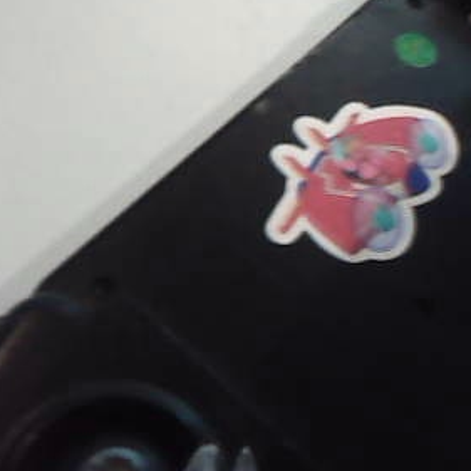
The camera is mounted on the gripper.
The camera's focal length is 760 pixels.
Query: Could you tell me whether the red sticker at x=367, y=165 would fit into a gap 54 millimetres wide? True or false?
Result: True.
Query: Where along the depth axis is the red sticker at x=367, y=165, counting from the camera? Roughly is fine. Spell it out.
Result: One hundred sixty millimetres.
